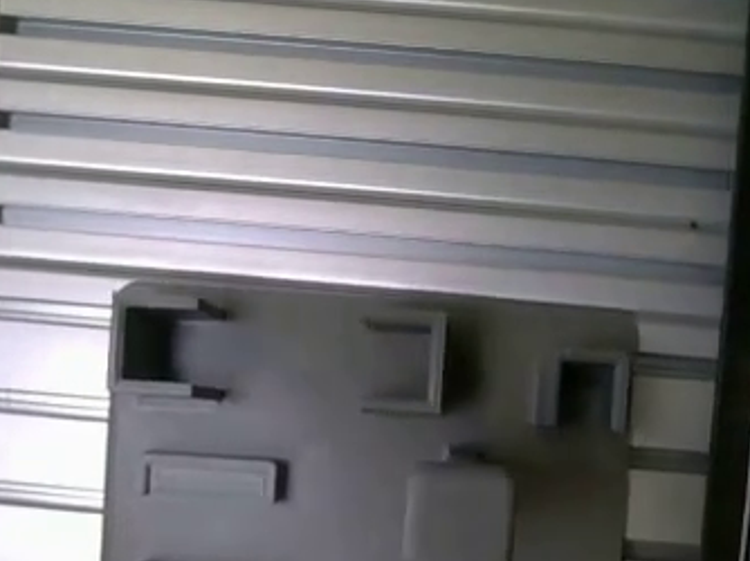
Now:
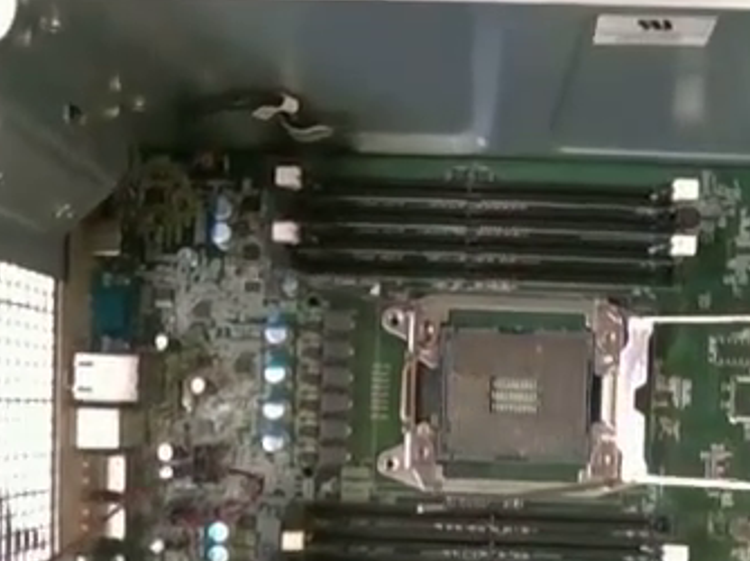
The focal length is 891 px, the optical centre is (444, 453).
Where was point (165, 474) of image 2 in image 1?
out of view
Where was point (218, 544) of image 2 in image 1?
out of view
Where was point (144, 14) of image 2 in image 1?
out of view
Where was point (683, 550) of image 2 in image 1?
out of view
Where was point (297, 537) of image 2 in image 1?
out of view
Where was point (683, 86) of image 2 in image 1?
out of view
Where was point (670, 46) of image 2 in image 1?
out of view
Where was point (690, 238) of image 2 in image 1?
out of view
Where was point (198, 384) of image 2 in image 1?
out of view
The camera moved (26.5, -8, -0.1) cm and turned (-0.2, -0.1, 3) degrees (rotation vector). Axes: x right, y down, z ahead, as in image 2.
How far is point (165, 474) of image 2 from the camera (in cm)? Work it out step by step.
In image 1: out of view, so can't triangulate
Depth by eye ≈ 33.8 cm
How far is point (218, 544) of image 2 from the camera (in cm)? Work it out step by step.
In image 1: out of view, so can't triangulate
Depth by eye ≈ 34.5 cm
